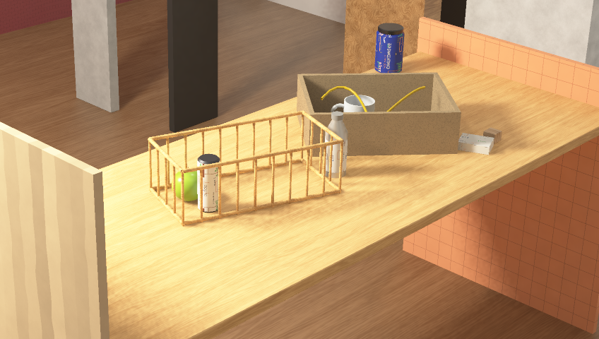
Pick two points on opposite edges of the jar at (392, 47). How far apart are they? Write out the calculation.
True size ≈ 8.3 cm
Edge pixels: (376, 47), (403, 48)
Apparent size = √((403 - 376)² + (48 - 47)²) = 27 px
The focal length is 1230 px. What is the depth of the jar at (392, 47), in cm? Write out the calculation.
Depth = focal length · true size / apparent size = 1230 · 8.3 / 27 = 378.1 cm
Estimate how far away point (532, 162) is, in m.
3.242
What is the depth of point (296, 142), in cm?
331.1
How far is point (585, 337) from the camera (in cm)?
384.8
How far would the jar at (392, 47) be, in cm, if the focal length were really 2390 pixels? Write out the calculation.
Depth = focal length · true size / apparent size = 2390 · 8.3 / 27 = 734.7 cm
